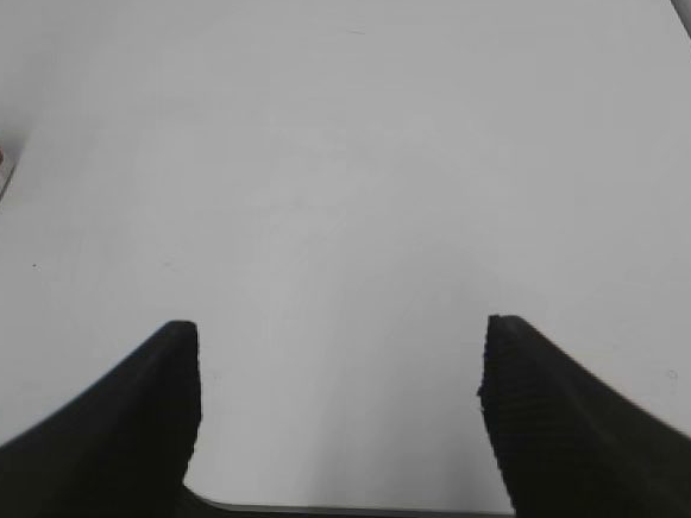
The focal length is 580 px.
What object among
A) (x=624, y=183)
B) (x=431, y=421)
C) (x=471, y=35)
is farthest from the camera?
(x=471, y=35)

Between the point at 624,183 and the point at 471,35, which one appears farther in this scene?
the point at 471,35

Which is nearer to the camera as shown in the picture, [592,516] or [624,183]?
[592,516]

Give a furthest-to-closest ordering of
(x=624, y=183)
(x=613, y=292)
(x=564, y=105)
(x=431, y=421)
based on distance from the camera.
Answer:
(x=564, y=105) → (x=624, y=183) → (x=613, y=292) → (x=431, y=421)

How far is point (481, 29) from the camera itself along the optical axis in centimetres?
54.6

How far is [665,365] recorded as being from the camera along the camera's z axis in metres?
0.356

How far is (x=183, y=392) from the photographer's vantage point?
0.360ft

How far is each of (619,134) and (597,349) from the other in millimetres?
198

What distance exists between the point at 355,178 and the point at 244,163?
0.288 feet

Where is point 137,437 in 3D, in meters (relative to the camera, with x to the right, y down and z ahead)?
(-0.032, 0.027, 0.090)

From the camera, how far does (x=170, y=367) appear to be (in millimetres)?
103

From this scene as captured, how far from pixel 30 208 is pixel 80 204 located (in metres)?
0.035

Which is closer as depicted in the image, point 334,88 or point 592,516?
point 592,516

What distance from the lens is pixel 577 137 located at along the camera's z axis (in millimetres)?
466

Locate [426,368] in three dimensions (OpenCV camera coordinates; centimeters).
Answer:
(4.9, 6.7, 35.6)

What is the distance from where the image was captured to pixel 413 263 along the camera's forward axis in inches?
15.74

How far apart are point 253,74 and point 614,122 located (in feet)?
1.007

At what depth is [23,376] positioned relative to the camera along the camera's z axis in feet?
1.168

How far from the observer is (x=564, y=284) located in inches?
15.30

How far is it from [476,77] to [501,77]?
22 millimetres

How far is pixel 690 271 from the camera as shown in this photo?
394mm

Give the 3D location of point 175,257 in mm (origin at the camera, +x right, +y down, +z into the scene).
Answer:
(-117, -1, 404)

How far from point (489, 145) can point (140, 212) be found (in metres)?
0.272
